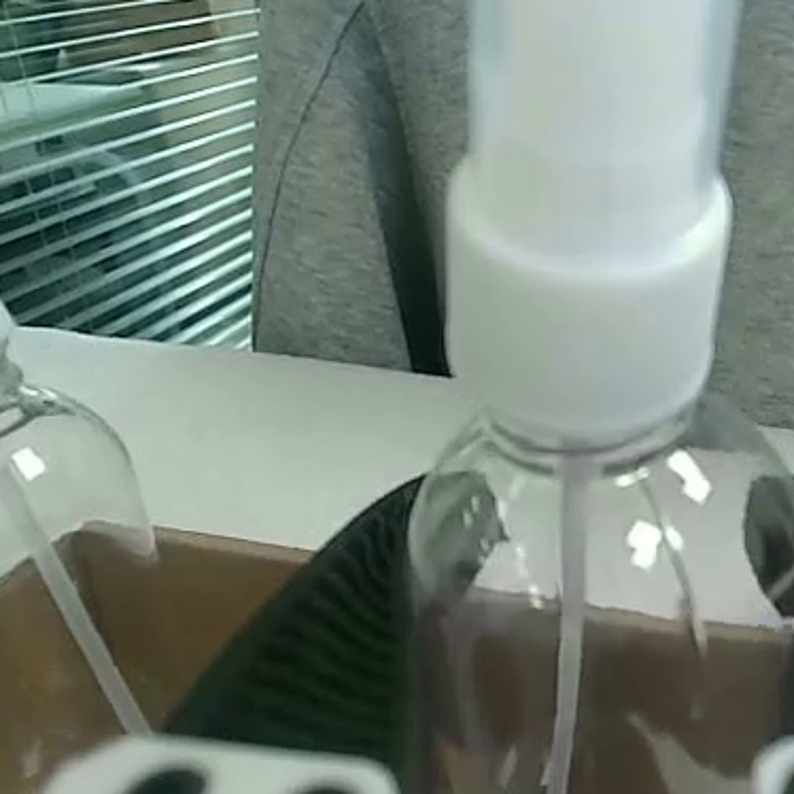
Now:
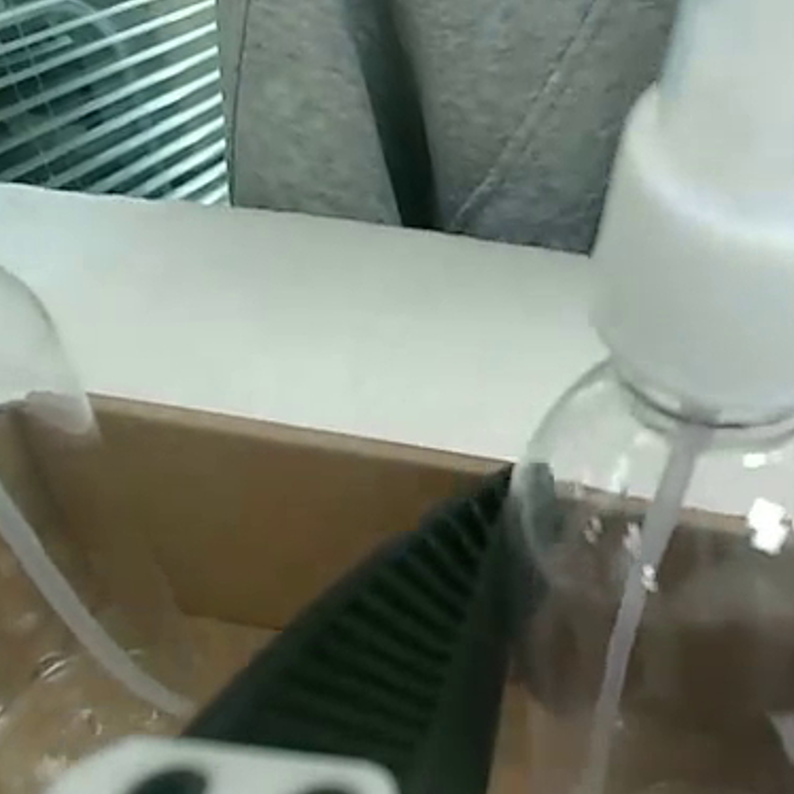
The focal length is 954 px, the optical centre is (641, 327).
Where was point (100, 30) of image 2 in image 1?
[126, 181]
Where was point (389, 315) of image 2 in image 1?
[397, 447]
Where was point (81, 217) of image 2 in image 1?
[114, 355]
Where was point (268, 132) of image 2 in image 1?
[294, 280]
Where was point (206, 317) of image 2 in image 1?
[228, 447]
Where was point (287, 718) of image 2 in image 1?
on the gripper
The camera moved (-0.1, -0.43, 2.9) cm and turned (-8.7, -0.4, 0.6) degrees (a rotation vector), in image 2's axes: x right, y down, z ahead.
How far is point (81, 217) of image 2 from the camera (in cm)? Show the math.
Match in image 1: (114, 355)
Lens distortion: small
Corrected for the turn = (114, 355) rotated by (8.7, 0.4, -0.6) degrees = (119, 215)
Parallax in x = 119 − 81 = 38 px
Pixels from centre = 119 − 641 = -522 px
Depth = (focal length × move right − pixels from centre × move ahead) ÷ parallax = (954 × (-0.1) − (-522) × 2.9) ÷ 38 = (-95.4 − (-1513.8)) ÷ 38 = 1418.4 ÷ 38 = 37.3 cm
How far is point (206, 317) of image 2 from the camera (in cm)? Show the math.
Match in image 1: (228, 447)
Lens distortion: small
Corrected for the turn = (228, 447) rotated by (8.7, 0.4, -0.6) degrees = (240, 306)
Parallax in x = 240 − 206 = 34 px
Pixels from centre = 240 − 641 = -401 px
Depth = (focal length × move right − pixels from centre × move ahead) ÷ parallax = (954 × (-0.1) − (-401) × 2.9) ÷ 34 = (-95.4 − (-1162.9)) ÷ 34 = 1067.5 ÷ 34 = 31.4 cm
